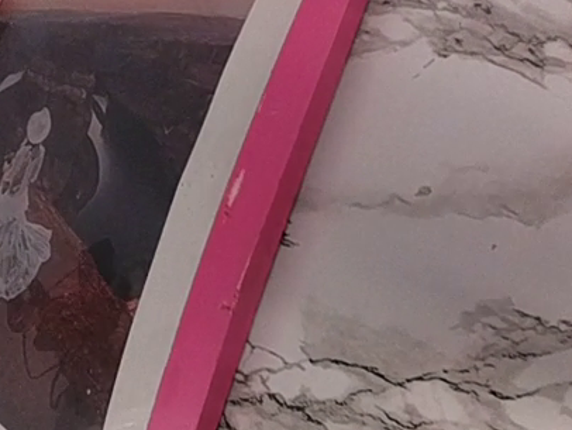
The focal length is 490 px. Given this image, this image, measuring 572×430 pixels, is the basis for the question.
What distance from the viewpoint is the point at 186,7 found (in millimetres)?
248

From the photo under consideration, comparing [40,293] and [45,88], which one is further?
[45,88]

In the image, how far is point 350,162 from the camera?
19.1 centimetres

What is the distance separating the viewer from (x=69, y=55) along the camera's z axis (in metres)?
0.276

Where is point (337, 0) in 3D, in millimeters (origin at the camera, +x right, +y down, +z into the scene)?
(21, -90, 190)

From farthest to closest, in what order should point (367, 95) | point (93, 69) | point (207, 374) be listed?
point (93, 69), point (367, 95), point (207, 374)

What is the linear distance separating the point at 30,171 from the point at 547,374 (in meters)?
0.282

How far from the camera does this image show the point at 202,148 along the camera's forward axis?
0.217 m

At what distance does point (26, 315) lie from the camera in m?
0.235

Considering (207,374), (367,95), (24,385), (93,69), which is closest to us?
(207,374)

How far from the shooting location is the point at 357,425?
0.165 meters

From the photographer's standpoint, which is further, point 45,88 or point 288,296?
point 45,88

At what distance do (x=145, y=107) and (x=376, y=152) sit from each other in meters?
0.122

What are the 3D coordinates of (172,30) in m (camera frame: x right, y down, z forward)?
(-0.062, -0.100, 0.247)

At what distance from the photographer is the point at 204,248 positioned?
184 millimetres

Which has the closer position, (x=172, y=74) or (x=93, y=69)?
(x=172, y=74)

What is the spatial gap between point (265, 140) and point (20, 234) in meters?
0.166

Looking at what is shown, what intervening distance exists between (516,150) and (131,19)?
0.221 m

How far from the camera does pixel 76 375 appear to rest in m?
0.212

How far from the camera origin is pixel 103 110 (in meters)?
0.250

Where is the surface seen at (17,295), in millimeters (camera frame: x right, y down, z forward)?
(-151, 44, 242)

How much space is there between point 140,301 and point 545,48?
20.5cm

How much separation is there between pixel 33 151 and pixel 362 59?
0.199 m
